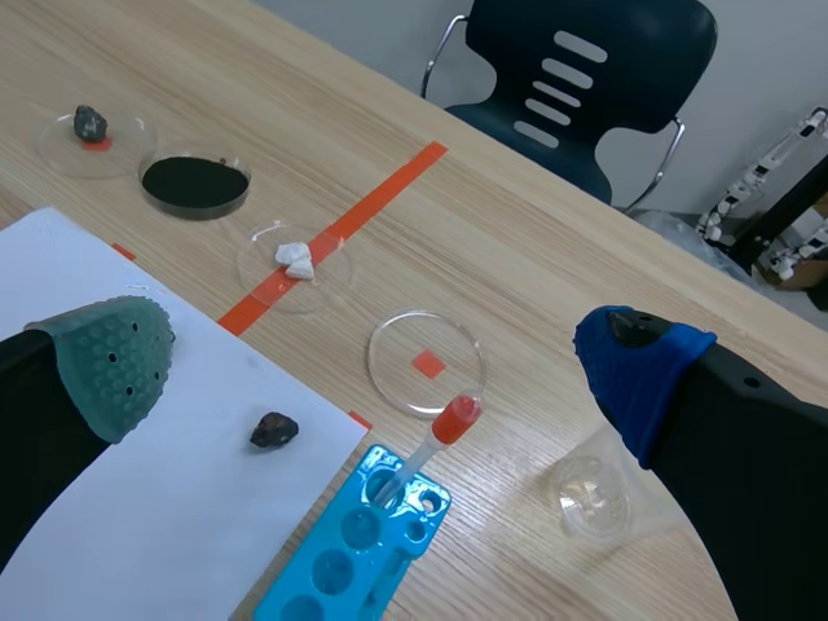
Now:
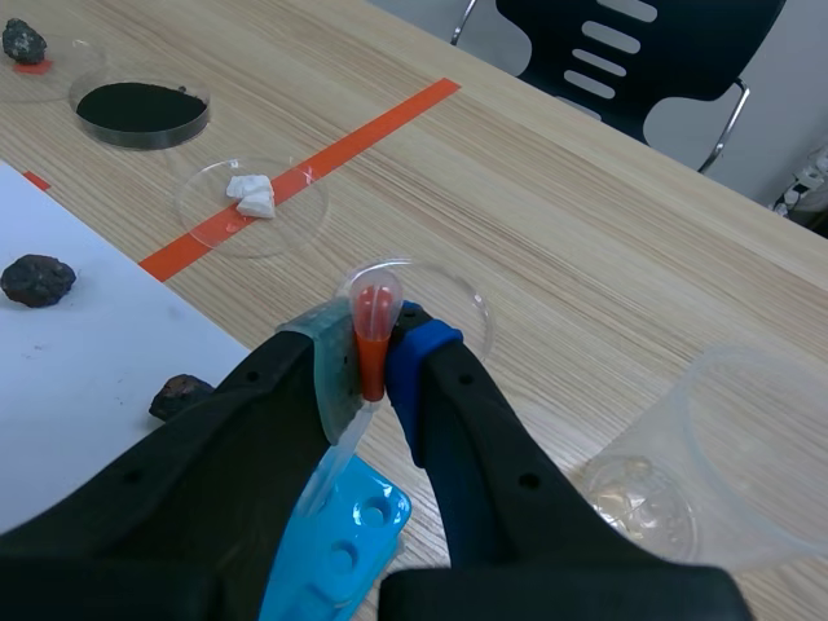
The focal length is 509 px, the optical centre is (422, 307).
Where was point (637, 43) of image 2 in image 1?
[590, 80]
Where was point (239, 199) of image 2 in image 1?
[287, 265]
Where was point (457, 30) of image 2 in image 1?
[430, 63]
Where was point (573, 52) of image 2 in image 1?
[534, 83]
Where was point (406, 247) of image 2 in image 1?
[417, 299]
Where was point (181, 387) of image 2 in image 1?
[275, 422]
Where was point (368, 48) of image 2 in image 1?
[369, 114]
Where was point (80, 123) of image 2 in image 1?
[147, 197]
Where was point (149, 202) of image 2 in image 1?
[214, 267]
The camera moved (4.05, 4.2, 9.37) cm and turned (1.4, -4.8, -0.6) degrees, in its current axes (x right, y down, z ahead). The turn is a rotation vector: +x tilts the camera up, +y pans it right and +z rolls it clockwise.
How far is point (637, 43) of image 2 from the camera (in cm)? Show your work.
In image 1: (590, 80)
Lens distortion: small
With the camera's turn undone = (590, 80) rotated by (-1.4, 4.8, 0.6) degrees = (639, 90)
Shift in y = 90 − 43 = 47 px
Pixels from centre = 90 − 307 = -217 px
Depth = (focal length × move down − pixels from centre × move ahead) / shift = (509 × 4.2 − (-217) × 9.37) / 47 = (2137.8 − (-2033.29)) / 47 = 4171.09 / 47 = 88.7 cm
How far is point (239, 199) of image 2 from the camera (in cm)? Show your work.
In image 1: (287, 265)
Lens distortion: small
With the camera's turn undone = (287, 265) rotated by (-1.4, 4.8, 0.6) degrees = (332, 277)
Shift in x = 332 − 239 = 93 px
Pixels from centre = 332 − 422 = -90 px
Depth = (focal length × move right − pixels from centre × move ahead) / shift = (509 × 4.05 − (-90) × 9.37) / 93 = (2061.45 − (-843.3)) / 93 = 2904.75 / 93 = 31.2 cm
